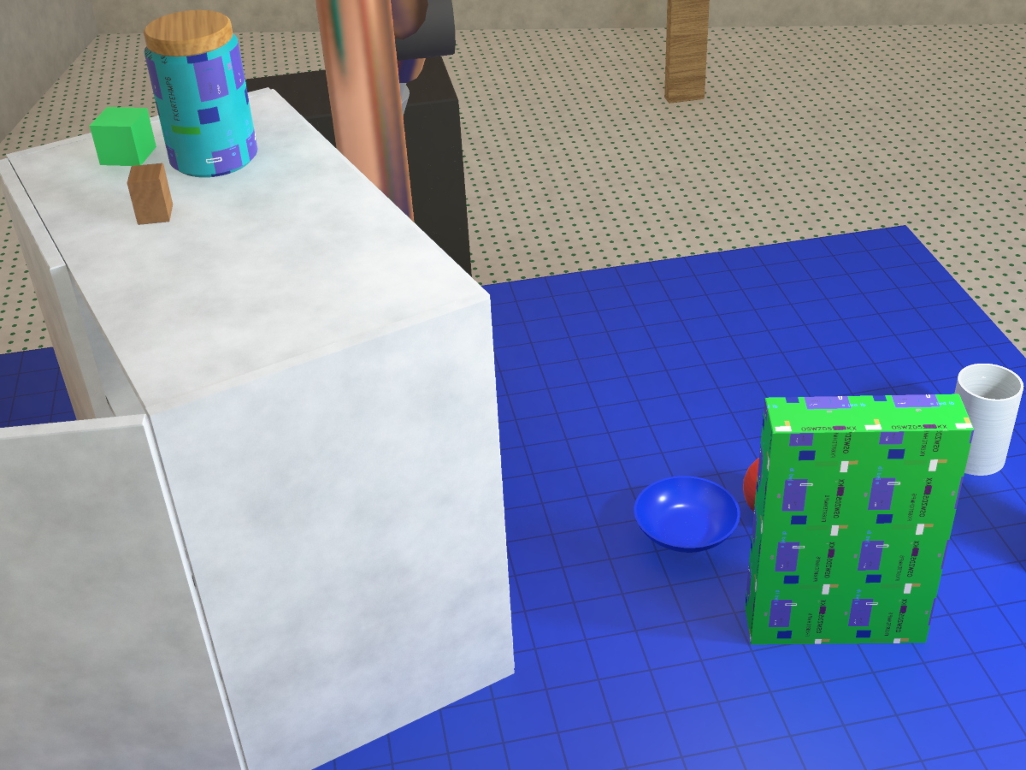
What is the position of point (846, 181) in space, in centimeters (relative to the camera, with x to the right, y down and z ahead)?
(98.9, -60.1, 372.8)

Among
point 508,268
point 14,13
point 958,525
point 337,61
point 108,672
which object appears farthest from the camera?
point 14,13

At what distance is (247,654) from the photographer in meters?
1.09

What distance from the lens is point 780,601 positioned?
1.27 metres

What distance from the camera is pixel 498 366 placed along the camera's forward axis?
172.5 cm

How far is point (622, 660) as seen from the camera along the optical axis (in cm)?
130.4

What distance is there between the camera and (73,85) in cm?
456.0

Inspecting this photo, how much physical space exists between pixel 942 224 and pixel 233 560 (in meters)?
2.92

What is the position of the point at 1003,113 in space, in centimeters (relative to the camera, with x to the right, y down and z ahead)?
(157.5, -87.2, 404.3)

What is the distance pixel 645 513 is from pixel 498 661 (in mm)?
282

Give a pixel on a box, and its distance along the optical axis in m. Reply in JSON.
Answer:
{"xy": [853, 517], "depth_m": 1.200}

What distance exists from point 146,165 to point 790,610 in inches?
29.97

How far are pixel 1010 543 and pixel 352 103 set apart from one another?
870 millimetres

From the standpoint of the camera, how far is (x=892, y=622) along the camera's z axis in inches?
50.64

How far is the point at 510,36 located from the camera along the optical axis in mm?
4744

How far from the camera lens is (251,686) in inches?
43.83

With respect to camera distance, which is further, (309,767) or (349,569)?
(309,767)

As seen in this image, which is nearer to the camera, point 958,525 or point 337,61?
point 337,61

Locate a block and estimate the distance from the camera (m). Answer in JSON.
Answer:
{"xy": [150, 193], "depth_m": 1.127}
